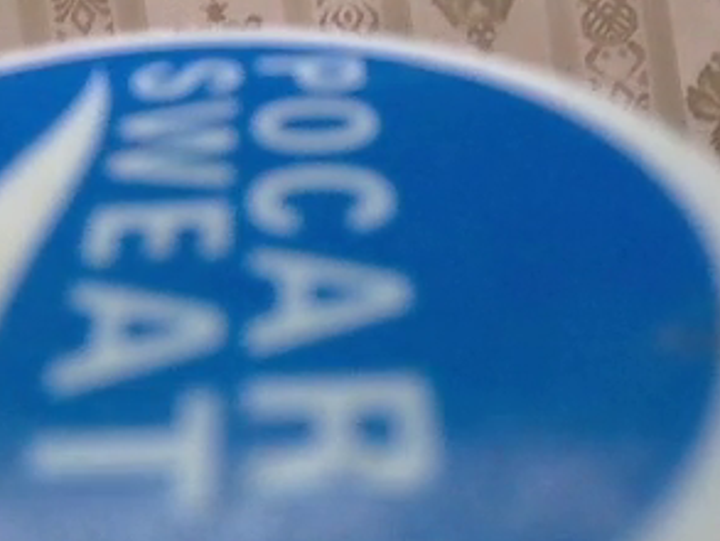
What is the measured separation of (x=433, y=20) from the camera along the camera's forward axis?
0.55 meters

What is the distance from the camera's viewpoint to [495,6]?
0.55 metres

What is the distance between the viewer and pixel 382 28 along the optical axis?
0.54m

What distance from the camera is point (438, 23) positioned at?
54.7 centimetres

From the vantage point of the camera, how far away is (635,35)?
1.832 feet

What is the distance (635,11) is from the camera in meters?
0.56

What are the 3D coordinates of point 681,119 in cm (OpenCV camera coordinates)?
(17.4, -8.0, 55.6)

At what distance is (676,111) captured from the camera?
557 millimetres

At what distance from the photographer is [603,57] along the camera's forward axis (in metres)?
0.56
